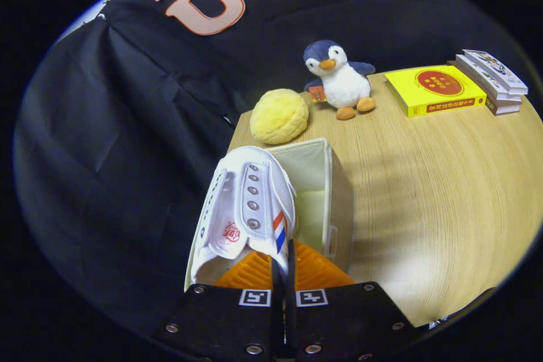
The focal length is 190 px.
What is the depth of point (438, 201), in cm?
23.3
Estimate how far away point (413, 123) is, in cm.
33.6
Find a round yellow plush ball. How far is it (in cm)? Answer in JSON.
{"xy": [278, 121], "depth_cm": 42.7}
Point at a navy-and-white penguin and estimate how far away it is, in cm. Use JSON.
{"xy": [346, 87], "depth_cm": 38.0}
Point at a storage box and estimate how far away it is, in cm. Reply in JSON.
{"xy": [308, 160], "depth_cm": 25.8}
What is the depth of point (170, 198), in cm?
73.4
